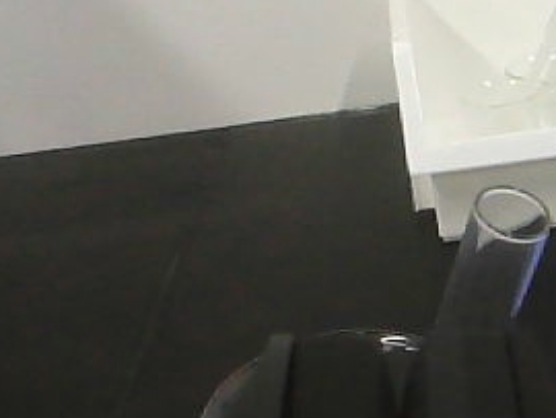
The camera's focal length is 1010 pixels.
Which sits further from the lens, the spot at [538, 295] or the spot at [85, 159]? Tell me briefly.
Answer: The spot at [85, 159], by depth.
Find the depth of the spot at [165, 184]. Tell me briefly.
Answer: 72.5 centimeters, roughly.
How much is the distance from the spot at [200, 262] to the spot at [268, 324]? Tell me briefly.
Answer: Roughly 9.4 centimeters.
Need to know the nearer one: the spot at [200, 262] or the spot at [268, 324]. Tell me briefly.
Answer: The spot at [268, 324].
